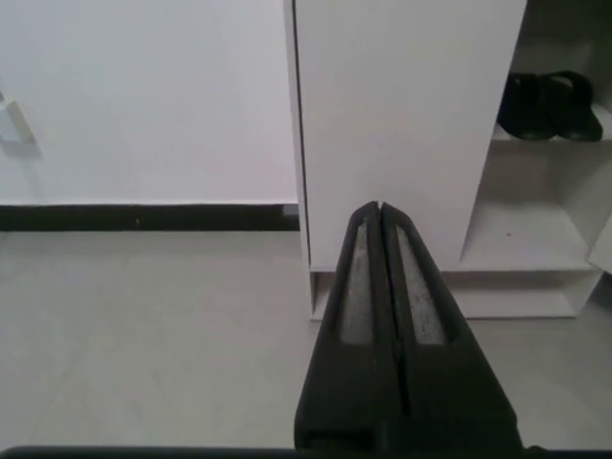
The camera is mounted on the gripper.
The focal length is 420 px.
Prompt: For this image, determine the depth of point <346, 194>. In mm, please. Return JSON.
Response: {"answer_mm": 619}

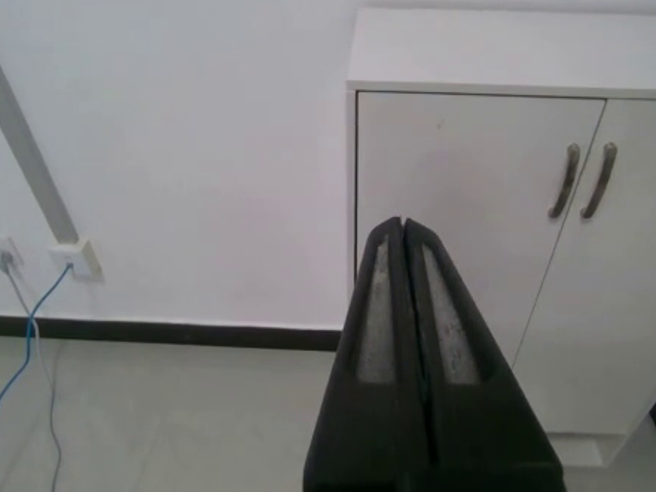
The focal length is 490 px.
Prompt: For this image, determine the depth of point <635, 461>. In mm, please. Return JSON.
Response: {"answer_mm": 1020}

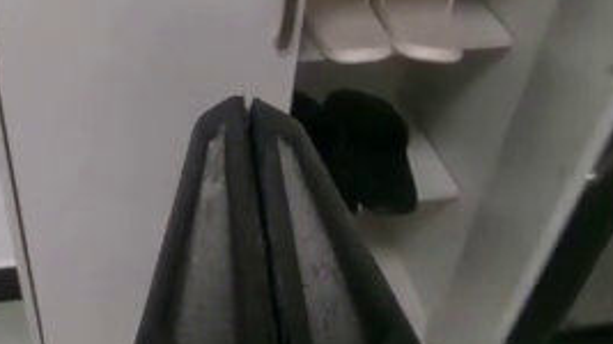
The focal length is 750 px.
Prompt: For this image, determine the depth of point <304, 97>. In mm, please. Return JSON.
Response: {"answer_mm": 1034}

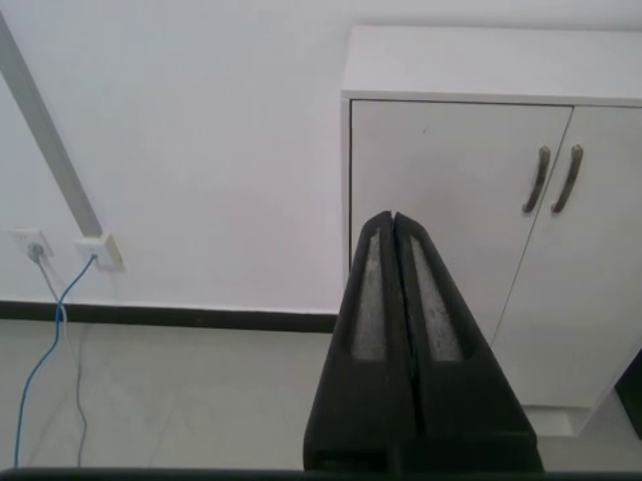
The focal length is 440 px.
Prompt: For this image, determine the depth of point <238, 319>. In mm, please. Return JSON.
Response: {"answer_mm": 1259}

